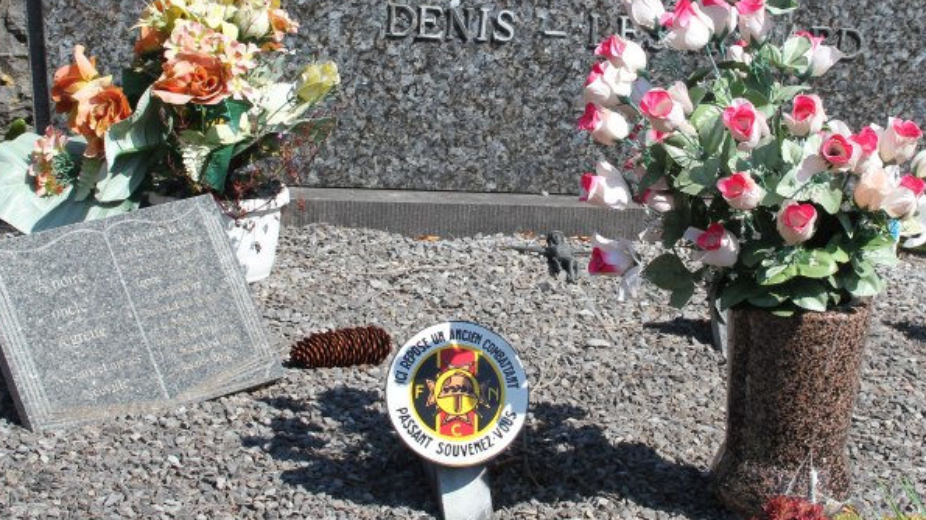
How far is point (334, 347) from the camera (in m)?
3.63
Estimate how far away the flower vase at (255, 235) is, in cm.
411.7
